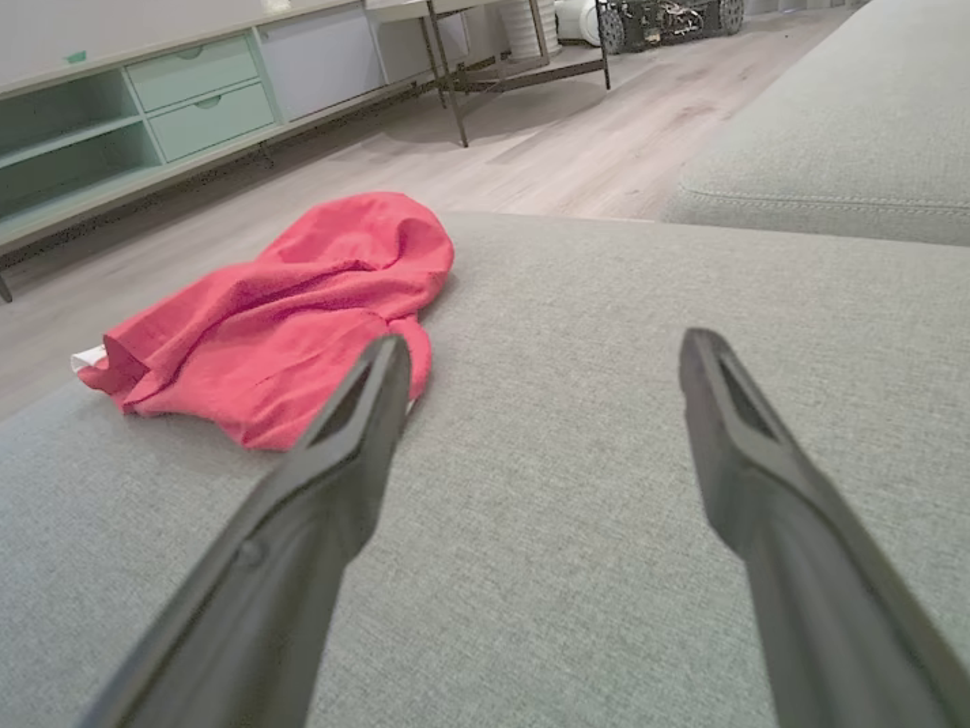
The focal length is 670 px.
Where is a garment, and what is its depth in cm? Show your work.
Position in the image: (276, 321)
Endpoints: (181, 414), (453, 249)
Apparent size = sqrt((453 - 181)^2 + (414 - 249)^2) = 318 px
True size ≈ 17.7 cm
Distance = focal length * true size / apparent size = 670 * 17.7 / 318 = 37.3 cm
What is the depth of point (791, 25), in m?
3.064
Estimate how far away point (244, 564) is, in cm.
6.7
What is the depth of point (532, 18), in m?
3.267
